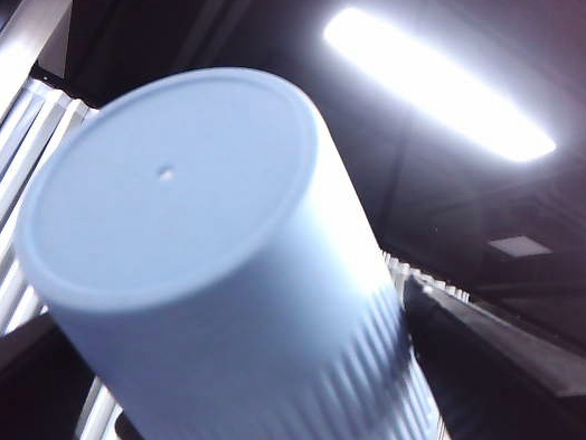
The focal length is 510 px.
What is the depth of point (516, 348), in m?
0.091
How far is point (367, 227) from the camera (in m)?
0.107
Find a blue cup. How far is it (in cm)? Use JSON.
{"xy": [217, 280], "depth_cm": 7.9}
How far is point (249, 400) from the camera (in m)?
0.090
